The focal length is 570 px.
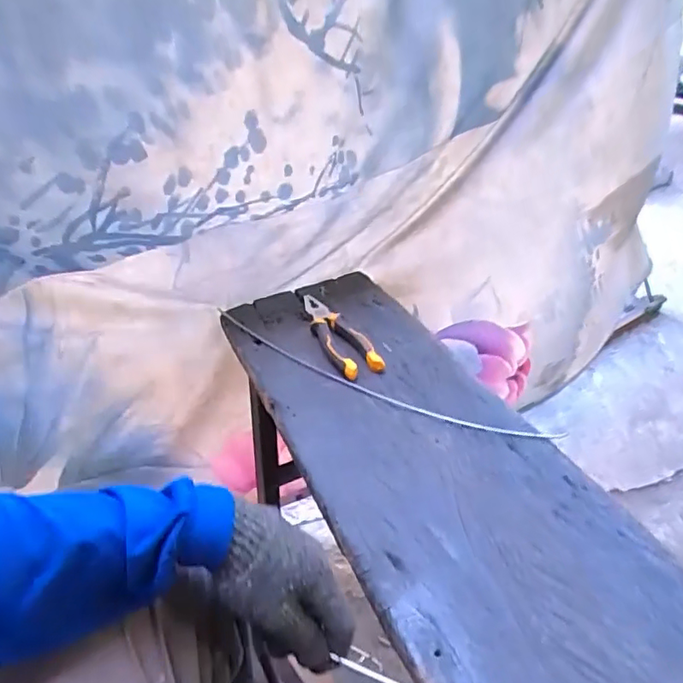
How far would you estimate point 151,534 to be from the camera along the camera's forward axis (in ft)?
1.247

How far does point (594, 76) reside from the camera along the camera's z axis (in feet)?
2.990

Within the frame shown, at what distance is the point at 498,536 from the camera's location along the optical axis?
0.527m

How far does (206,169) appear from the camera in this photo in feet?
2.162

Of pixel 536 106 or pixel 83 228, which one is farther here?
pixel 536 106

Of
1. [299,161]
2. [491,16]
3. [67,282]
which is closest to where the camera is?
[67,282]

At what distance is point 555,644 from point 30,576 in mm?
381

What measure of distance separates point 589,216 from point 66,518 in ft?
3.028

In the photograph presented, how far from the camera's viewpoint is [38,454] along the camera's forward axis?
2.342 ft

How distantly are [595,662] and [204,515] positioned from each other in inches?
12.35

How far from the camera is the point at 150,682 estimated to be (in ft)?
1.334

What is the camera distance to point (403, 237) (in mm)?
945

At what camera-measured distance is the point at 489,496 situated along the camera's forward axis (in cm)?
56.2

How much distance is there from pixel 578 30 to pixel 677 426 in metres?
0.766

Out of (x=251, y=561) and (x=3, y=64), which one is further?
(x=3, y=64)

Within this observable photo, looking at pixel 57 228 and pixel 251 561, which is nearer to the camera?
pixel 251 561

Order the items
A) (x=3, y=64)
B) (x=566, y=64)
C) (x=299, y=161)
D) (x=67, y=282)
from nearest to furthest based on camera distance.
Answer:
(x=3, y=64) → (x=67, y=282) → (x=299, y=161) → (x=566, y=64)

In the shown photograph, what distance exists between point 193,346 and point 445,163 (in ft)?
1.566

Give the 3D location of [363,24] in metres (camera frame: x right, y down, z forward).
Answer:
(0.026, -0.385, 0.687)

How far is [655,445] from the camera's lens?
43.18 inches

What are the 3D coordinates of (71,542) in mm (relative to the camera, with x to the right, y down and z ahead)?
(-174, 129, 364)

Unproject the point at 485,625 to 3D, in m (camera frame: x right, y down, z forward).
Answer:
(0.116, 0.228, 0.455)

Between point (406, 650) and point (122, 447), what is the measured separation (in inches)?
20.71
